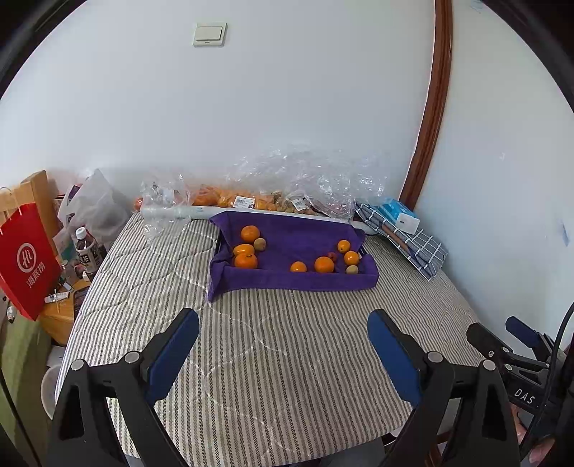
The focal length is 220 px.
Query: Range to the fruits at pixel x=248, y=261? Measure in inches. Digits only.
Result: 15.4
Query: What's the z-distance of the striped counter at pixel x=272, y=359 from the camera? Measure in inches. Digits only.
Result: 11.2
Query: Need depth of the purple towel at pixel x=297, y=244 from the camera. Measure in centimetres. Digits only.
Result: 51.0
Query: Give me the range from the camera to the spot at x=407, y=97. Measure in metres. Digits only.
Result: 0.562
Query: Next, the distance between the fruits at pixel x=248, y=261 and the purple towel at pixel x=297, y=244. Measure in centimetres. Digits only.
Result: 15.6
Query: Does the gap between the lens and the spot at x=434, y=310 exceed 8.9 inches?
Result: yes
